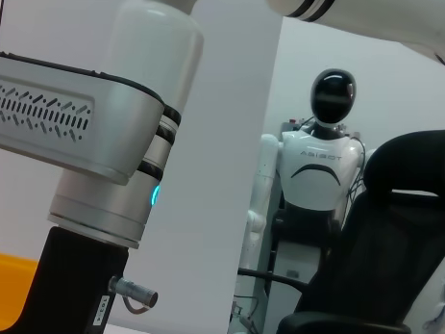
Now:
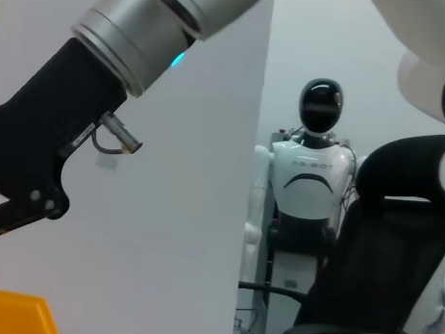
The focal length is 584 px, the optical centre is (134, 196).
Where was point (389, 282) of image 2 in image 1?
[391, 275]
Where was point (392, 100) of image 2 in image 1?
[405, 94]
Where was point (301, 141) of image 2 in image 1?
[311, 132]
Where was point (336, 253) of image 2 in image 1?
[340, 245]
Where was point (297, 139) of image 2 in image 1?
[307, 129]
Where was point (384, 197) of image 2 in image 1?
[392, 191]
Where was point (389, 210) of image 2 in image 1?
[396, 203]
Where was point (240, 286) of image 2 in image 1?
[241, 273]
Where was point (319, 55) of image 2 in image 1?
[334, 45]
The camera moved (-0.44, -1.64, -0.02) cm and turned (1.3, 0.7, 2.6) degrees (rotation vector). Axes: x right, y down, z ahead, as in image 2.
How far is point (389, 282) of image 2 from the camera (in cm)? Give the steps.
Match in image 1: (391, 275)
Lens distortion: small
With the camera's turn undone = (391, 275) rotated by (-1.3, -0.7, -2.6) degrees = (387, 277)
Disparity in y = 277 − 282 = -5 px, too small to triangulate
Estimated depth ≈ 169.0 cm
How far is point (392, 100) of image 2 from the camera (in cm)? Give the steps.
Match in image 1: (405, 94)
Lens distortion: small
With the camera's turn undone = (405, 94) rotated by (-1.3, -0.7, -2.6) degrees = (391, 96)
Disparity in y = 96 − 100 = -4 px, too small to triangulate
Estimated depth ≈ 244.8 cm
